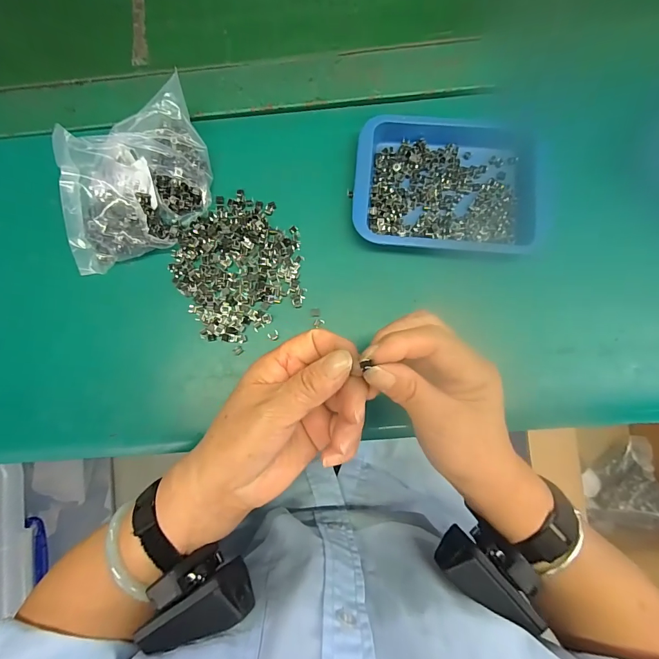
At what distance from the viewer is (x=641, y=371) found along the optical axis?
32.1 cm

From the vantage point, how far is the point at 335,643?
0.696ft

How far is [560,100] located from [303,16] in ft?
0.84

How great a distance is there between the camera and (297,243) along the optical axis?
12.94 inches

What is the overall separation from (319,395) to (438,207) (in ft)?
0.69

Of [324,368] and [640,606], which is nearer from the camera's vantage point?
[324,368]

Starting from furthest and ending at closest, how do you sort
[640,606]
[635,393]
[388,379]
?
1. [635,393]
2. [640,606]
3. [388,379]

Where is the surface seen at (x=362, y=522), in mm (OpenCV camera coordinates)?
(27, 167, 338)

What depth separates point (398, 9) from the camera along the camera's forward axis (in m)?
0.36

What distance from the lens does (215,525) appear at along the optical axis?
0.767 ft

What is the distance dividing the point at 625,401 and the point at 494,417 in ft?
0.54

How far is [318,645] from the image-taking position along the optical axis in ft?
0.68

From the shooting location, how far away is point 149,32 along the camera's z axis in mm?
360

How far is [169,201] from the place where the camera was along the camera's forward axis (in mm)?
316

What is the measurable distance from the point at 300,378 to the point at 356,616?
147 mm

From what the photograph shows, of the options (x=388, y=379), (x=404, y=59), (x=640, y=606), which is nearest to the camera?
(x=388, y=379)

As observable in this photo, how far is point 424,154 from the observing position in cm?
33.9

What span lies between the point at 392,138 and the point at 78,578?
421mm

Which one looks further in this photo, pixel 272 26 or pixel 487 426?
pixel 272 26

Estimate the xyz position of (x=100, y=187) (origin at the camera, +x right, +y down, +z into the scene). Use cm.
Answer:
(-18.8, -11.6, 28.9)

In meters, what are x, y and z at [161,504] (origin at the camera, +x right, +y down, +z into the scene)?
(-0.106, 0.109, 0.233)

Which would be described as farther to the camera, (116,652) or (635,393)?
(635,393)

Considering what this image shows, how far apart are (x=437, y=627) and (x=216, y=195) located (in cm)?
35.4
